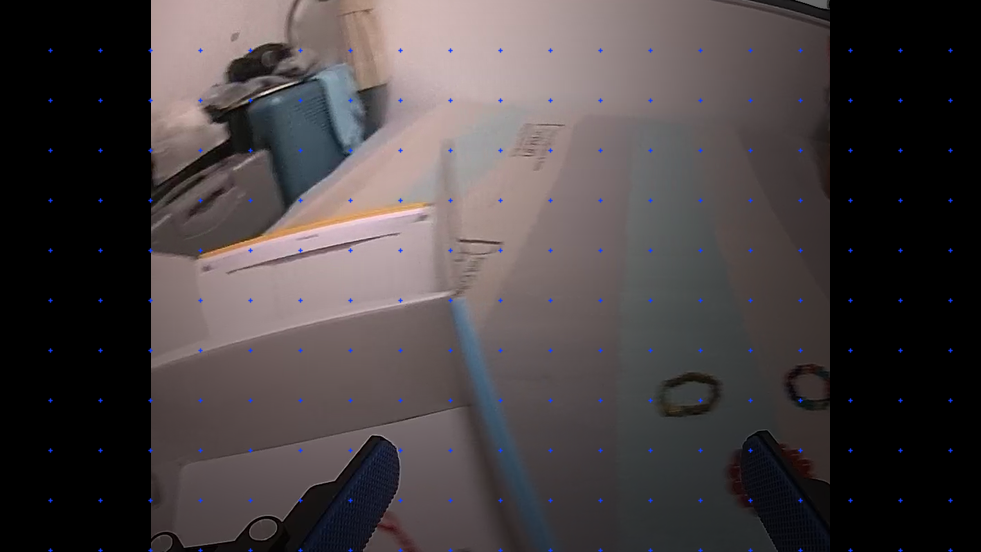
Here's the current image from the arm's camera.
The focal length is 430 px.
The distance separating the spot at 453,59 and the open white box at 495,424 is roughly 121.9 centimetres.
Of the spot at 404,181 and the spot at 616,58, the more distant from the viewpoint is the spot at 616,58.
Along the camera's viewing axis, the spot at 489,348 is 43.0 centimetres out.
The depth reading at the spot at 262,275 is 49.5 centimetres.
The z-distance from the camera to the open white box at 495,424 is 21.2 centimetres.
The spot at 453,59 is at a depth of 117.7 centimetres.
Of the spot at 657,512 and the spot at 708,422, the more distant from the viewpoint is the spot at 708,422.
